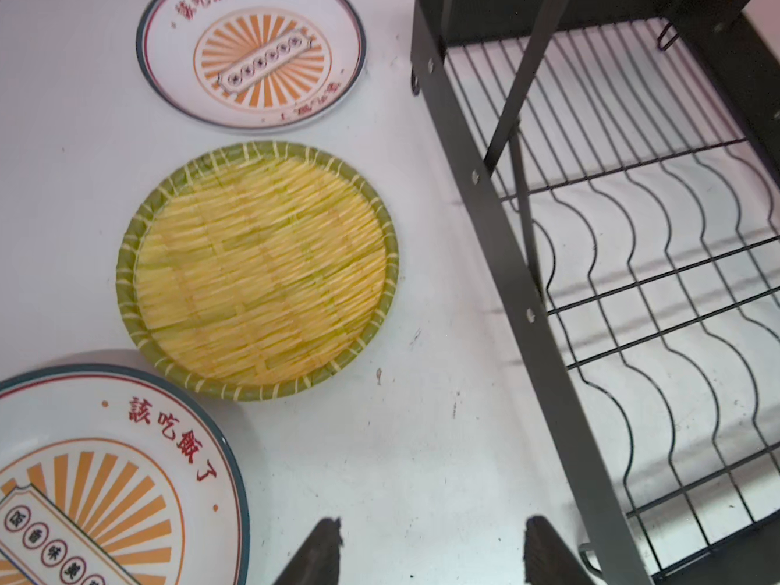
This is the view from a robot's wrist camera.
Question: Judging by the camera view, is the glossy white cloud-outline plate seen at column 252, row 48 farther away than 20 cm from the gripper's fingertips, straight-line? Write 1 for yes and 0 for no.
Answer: 1

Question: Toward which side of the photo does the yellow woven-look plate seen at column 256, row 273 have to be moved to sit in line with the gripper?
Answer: Right

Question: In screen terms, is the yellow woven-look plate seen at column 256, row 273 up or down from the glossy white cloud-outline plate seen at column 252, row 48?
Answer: Down

